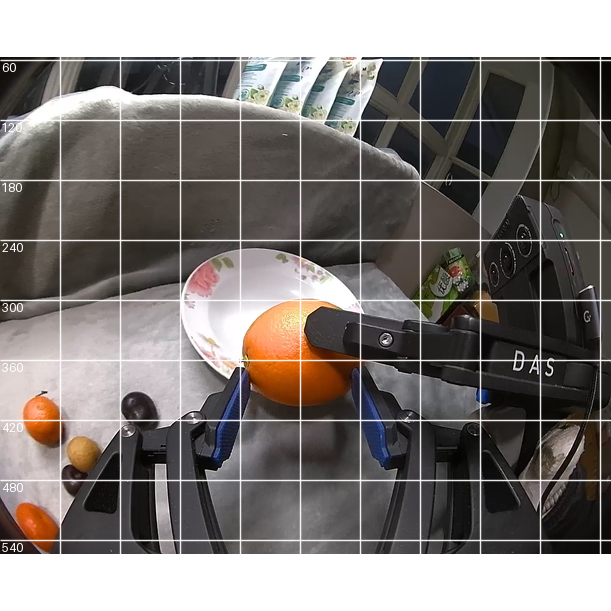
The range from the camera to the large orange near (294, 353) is 0.113 m.
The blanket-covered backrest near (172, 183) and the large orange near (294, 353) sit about 0.176 m from each other.
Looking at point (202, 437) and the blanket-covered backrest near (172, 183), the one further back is the blanket-covered backrest near (172, 183).
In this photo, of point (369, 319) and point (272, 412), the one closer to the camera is point (369, 319).
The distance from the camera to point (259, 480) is 0.126 m.
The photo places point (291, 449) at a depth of 0.150 m.
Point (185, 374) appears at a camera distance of 0.165 m.
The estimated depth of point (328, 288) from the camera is 0.267 m.
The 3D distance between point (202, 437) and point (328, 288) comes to 0.221 m.
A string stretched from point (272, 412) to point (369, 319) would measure 0.115 m.
